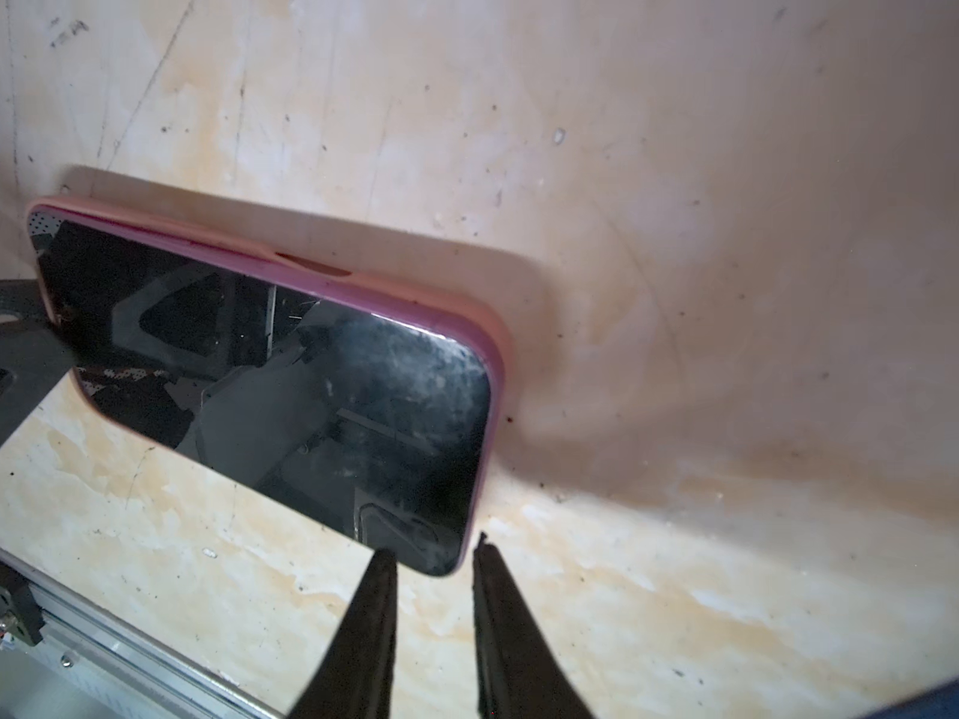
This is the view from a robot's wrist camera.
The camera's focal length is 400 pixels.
**Question:** If the image were rotated by four quarter turns, would the phone at <308, 375> sit on the right or left?
**Answer:** left

**Question:** To move the phone at <308, 375> off the picture by the shortest route, should it be slid right or left?
**Answer:** left

